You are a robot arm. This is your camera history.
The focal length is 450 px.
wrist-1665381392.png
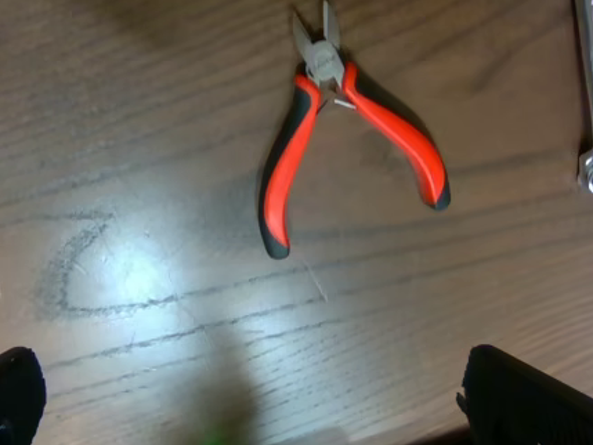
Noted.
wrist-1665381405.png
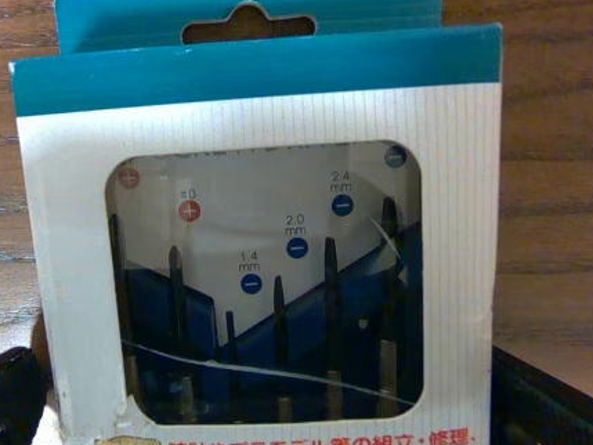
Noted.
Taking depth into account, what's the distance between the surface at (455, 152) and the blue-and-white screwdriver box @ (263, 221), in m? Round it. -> 0.03 m
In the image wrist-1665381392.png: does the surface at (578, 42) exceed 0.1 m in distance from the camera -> Yes
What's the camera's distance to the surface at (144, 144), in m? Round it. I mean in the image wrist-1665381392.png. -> 0.19 m
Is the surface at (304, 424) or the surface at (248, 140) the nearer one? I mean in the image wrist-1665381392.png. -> The surface at (248, 140)
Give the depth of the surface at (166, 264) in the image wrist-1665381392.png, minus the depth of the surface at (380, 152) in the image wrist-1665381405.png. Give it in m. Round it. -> 0.14 m
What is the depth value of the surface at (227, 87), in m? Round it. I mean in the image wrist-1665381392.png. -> 0.19 m
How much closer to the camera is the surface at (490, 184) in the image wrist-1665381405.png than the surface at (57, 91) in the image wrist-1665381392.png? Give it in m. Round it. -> 0.10 m
